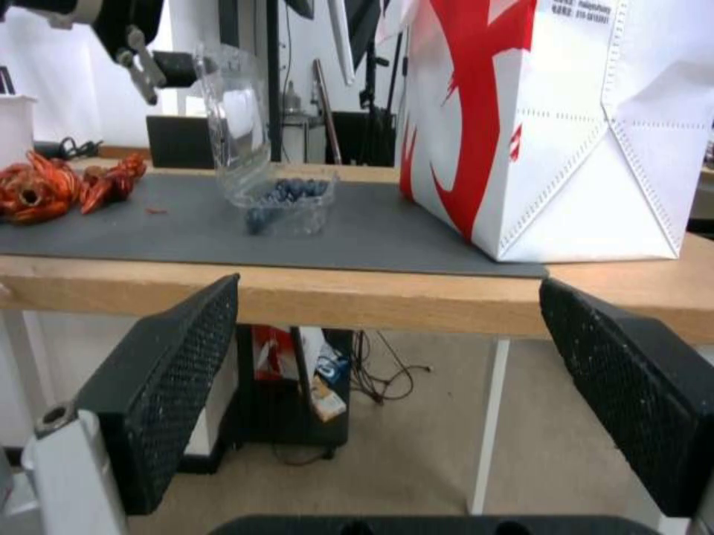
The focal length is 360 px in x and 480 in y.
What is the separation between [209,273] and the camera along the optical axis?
0.916ft

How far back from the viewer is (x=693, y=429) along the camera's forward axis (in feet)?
0.21

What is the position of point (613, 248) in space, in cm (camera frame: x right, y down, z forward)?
(24.0, -1.4, 33.4)

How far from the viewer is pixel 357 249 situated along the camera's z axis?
33.6 cm

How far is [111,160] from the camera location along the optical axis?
83.6cm

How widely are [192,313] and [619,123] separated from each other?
1.188 feet

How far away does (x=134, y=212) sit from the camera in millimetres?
410

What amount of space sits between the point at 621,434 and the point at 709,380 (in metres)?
0.02

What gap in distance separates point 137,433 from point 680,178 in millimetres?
439

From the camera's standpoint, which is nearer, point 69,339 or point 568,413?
point 69,339

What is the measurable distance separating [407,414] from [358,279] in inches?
47.71

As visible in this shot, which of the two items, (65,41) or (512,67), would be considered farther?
(65,41)

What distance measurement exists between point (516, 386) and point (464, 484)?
59.0 centimetres

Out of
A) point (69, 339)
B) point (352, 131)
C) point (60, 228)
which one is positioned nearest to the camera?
point (60, 228)

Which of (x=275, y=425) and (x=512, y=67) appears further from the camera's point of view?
(x=275, y=425)

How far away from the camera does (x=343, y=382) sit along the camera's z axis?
4.593ft

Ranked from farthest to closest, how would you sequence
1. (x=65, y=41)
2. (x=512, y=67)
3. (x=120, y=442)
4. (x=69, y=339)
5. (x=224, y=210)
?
1. (x=69, y=339)
2. (x=65, y=41)
3. (x=224, y=210)
4. (x=512, y=67)
5. (x=120, y=442)

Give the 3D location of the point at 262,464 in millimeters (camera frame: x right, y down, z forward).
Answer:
(-305, 473, 1155)

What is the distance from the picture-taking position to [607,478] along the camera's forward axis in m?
1.21

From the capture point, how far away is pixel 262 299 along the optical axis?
263 millimetres

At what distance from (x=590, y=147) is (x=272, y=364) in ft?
4.22

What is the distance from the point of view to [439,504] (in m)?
1.08

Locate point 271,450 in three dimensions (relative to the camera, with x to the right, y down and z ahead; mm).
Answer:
(-285, 457, 1204)
